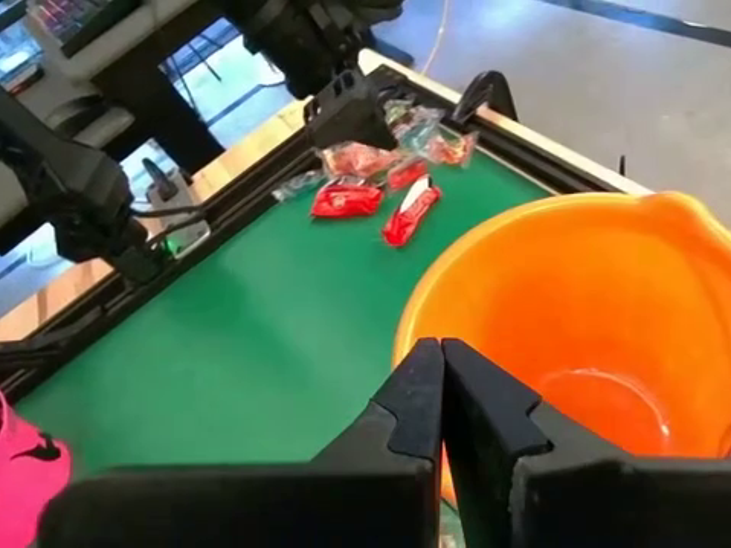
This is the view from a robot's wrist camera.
Query: how far is the point at (695, 452) from the point at (566, 448) in real life
(in cm) Tell me briefly.
Result: Somewhere around 25.1 cm.
Query: If you stretched a string from the point at (644, 171) straight to the point at (519, 354), how long would it be? (in cm) Tell me briefly.
Result: Just about 138.3 cm.
Query: Which one is more distant from the lens: the point at (695, 452) or the point at (246, 110)? Tell me briefly.
Result: The point at (246, 110) is more distant.
